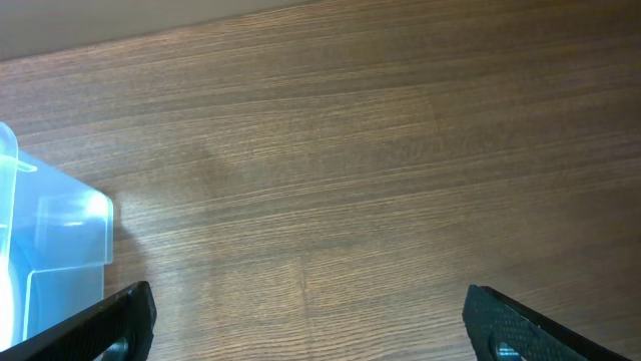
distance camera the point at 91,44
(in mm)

377 mm

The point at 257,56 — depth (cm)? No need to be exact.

37 cm

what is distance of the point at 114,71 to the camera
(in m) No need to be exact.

0.37 m

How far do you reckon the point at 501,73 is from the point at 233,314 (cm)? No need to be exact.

38 cm

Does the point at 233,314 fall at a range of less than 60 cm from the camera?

yep

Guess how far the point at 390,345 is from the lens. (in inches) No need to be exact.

11 in

